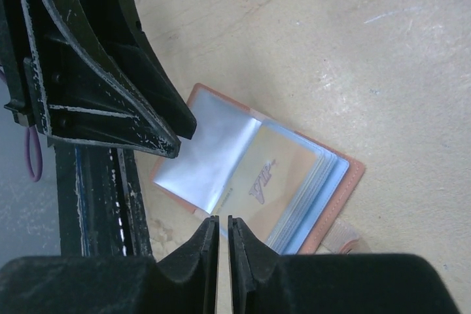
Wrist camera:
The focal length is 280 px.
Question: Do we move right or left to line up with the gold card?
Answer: Right.

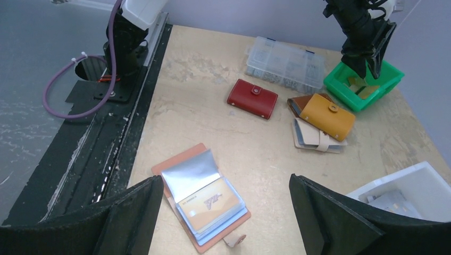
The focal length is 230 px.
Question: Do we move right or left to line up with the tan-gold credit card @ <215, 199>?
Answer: Left.

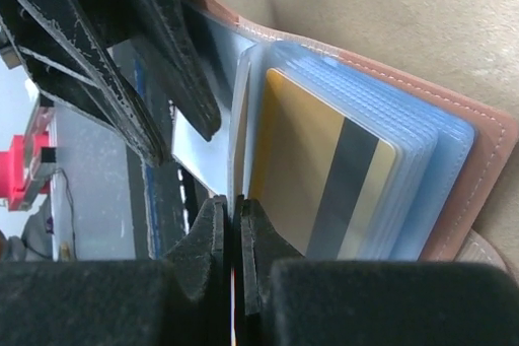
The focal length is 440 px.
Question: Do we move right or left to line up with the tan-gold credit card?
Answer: Right.

